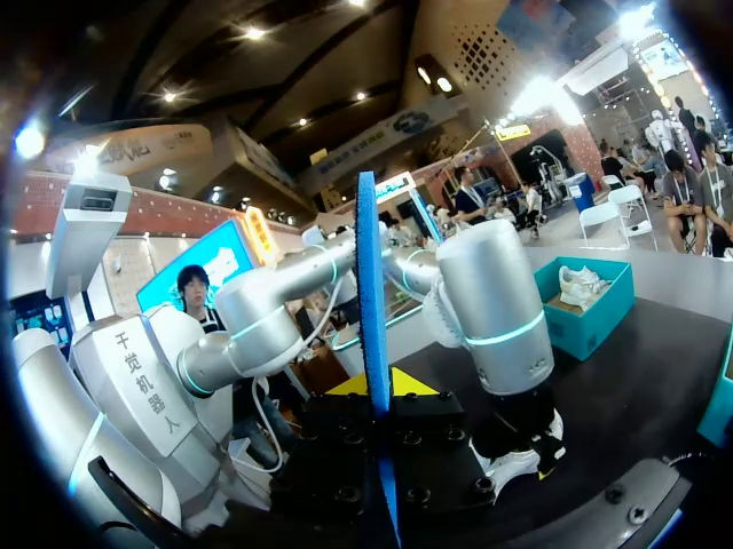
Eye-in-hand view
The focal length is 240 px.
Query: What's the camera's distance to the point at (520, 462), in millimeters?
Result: 255 mm
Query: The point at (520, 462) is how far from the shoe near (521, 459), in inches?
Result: 0.3 in
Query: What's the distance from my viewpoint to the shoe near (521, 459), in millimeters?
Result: 256 mm
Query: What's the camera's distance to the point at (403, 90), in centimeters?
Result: 550.9 cm
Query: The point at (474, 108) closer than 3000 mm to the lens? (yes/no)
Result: no
